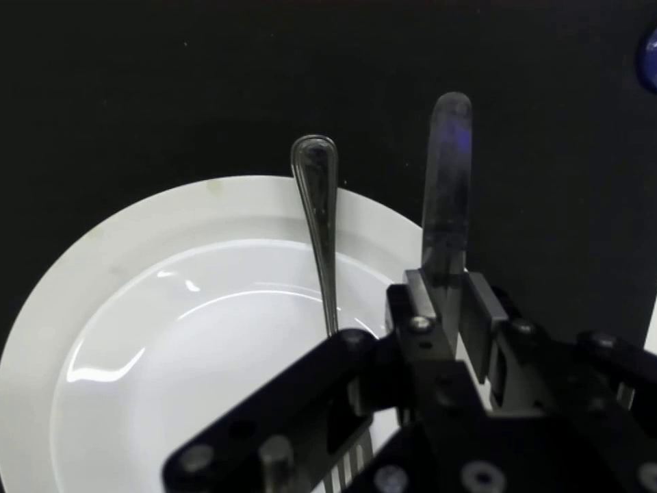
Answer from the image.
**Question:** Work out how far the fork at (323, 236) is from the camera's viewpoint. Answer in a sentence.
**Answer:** The fork at (323, 236) lies at roughly 20.1 cm from the camera.

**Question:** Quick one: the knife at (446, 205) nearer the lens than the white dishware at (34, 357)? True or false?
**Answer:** True

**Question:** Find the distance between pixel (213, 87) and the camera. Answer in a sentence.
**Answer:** From where the picture was taken, pixel (213, 87) is about 21.3 cm away.

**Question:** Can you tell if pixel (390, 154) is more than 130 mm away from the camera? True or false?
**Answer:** True

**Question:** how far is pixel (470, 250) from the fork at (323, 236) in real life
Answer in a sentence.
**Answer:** Measured point to point, the fork at (323, 236) and pixel (470, 250) are 7.4 cm apart.

